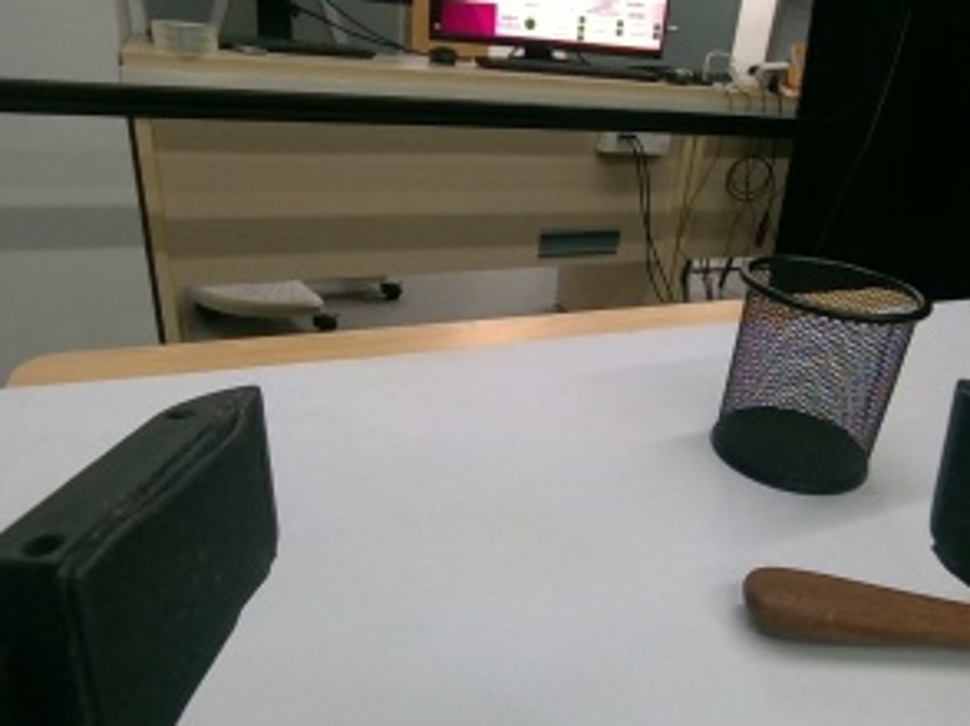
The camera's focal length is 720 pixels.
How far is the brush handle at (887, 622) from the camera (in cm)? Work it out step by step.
True size ≈ 2.1 cm
Edges: (885, 646), (890, 590)
Size in pixels = sqrt((890 - 885)^2 + (646 - 590)^2) = 56 px
Depth = focal length * true size / size in pixels = 720 * 2.1 / 56 = 27.0 cm
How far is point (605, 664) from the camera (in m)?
0.248
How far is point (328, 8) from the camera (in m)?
1.843
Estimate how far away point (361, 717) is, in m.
0.220
